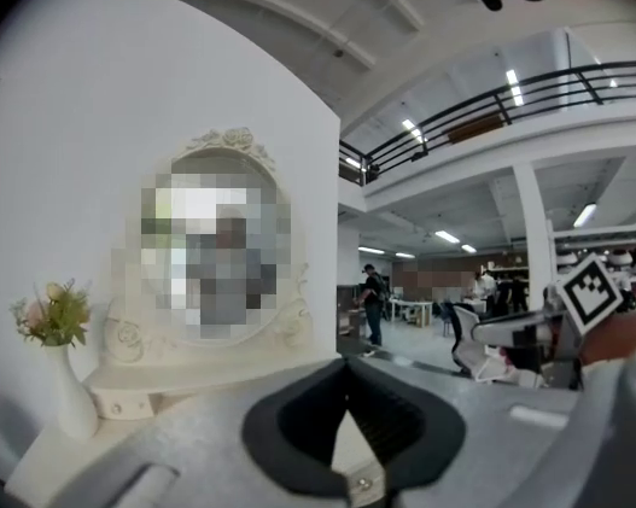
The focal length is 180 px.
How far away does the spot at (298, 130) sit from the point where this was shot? 74.4 cm from the camera.
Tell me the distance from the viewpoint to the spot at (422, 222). The spot at (422, 222) sits about 385.9 cm away.
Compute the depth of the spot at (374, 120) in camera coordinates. The camera is 454.8 cm from the spot at (374, 120).
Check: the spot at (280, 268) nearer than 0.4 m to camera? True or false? False
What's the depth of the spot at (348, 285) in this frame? 443.0 cm, roughly.
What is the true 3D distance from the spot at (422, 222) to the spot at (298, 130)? Just about 402.8 cm.
